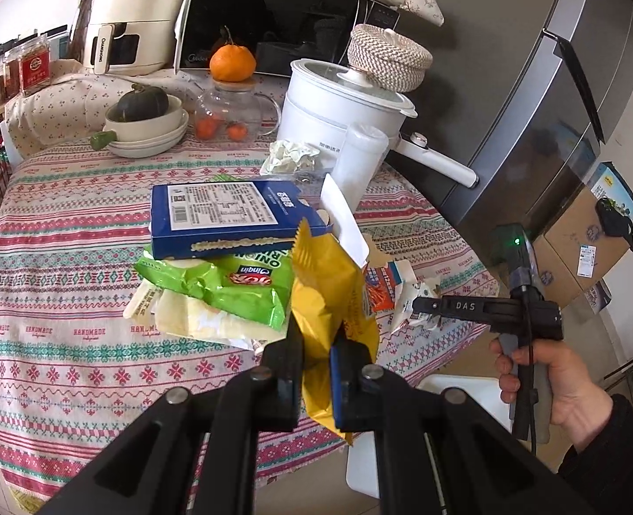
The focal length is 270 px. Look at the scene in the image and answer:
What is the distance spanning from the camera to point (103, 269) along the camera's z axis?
226 mm

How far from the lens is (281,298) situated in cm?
18.7

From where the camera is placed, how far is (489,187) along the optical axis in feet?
1.58

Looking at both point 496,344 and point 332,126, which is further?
point 332,126

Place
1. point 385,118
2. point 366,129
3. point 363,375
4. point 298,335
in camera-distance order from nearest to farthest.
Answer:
point 363,375, point 298,335, point 366,129, point 385,118

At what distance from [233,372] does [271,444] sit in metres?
0.07

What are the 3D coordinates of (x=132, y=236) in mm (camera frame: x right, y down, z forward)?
(-216, -24, 264)

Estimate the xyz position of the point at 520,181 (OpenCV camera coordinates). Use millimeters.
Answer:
(502, -185, 507)

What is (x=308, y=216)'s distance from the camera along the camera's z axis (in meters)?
0.24

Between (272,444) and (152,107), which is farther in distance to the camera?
(152,107)

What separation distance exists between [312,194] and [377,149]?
0.547ft

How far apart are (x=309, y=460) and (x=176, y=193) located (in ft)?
0.90

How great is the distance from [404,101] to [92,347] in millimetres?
535

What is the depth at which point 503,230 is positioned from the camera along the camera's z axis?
0.712 ft

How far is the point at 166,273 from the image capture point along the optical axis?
0.590ft

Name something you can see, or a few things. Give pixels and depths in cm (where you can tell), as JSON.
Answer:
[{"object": "glass teapot", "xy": [234, 112]}, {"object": "yellow snack bag", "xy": [327, 293]}, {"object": "green chip bag", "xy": [221, 284], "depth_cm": 18.3}, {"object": "orange-and-blue wrapper", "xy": [384, 290], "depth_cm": 32.6}, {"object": "fridge", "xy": [547, 121]}, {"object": "white pot", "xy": [340, 102], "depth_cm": 32.8}]

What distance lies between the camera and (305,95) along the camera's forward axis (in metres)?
0.35

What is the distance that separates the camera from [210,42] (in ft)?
1.16
